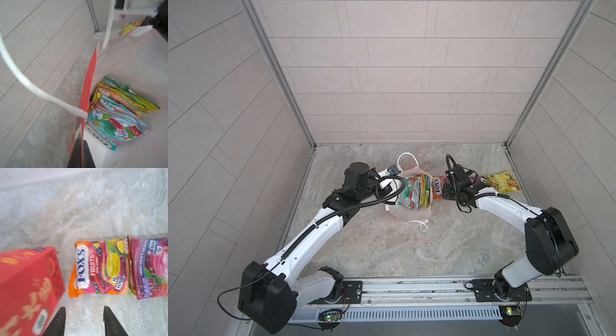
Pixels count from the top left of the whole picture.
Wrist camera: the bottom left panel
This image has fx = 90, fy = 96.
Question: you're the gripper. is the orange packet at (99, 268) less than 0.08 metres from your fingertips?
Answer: No

